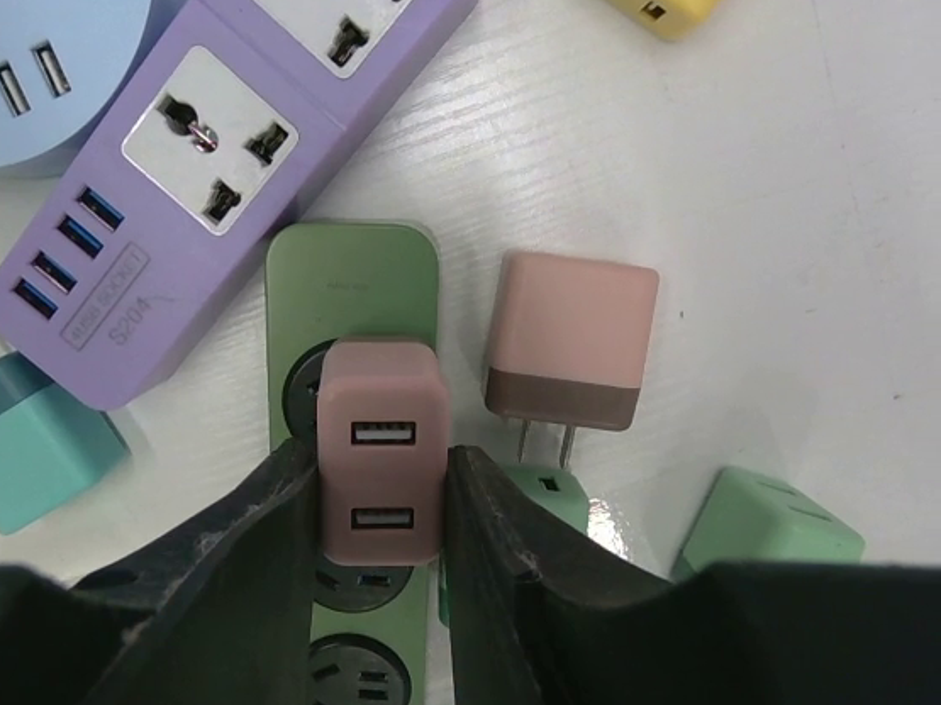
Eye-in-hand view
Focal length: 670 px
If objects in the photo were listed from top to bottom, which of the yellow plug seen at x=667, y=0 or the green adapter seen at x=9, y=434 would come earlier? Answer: The yellow plug
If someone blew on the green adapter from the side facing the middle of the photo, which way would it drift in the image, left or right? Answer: Left
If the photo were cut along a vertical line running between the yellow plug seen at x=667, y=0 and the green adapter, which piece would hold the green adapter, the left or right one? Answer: Left
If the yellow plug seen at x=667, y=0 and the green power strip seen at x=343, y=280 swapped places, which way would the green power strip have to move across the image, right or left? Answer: Right
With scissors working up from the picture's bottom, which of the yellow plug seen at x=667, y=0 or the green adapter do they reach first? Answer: The green adapter
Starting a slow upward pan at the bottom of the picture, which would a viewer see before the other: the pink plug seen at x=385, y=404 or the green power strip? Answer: The pink plug
